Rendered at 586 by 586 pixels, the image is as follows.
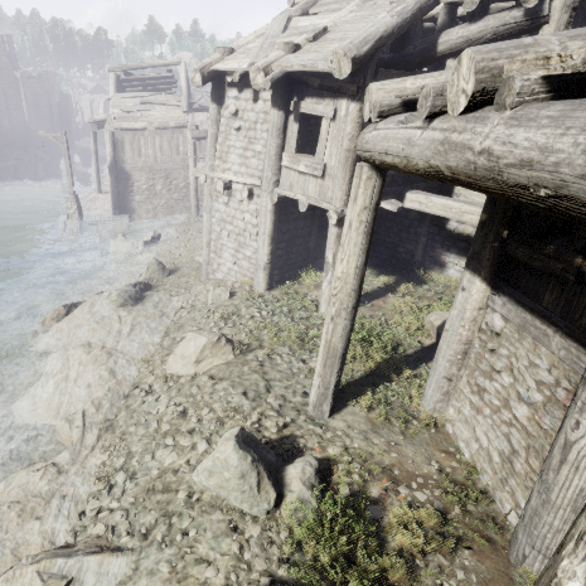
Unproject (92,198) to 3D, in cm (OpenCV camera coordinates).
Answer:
(-1472, -693, 2812)

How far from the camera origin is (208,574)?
178 inches

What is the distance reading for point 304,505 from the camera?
4.88 metres

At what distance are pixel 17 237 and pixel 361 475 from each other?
2431cm

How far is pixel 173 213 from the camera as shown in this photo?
26.9 meters

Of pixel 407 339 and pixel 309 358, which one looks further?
pixel 407 339

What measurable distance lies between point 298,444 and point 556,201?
5.28 m

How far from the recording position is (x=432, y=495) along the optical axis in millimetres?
5806

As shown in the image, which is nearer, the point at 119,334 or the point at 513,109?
the point at 513,109

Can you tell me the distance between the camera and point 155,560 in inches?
191

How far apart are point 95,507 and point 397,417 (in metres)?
5.12

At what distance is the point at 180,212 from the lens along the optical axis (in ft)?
87.1

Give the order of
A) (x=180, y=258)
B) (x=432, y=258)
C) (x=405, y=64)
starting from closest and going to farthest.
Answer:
(x=405, y=64), (x=432, y=258), (x=180, y=258)

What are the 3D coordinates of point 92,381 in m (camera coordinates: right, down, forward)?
(-4.46, 1.95, 8.56)

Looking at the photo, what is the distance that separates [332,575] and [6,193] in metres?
39.4

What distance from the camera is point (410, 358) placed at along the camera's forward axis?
898 cm

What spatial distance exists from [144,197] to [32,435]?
20.7 meters

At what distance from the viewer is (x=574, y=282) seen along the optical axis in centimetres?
463

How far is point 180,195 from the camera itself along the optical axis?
26.2 metres

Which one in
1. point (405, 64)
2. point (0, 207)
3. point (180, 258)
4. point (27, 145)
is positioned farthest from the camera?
point (27, 145)

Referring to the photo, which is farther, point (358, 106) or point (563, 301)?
point (358, 106)

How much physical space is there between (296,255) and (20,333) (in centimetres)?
913

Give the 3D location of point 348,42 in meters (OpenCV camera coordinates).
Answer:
(1.03, -4.83, 7.87)
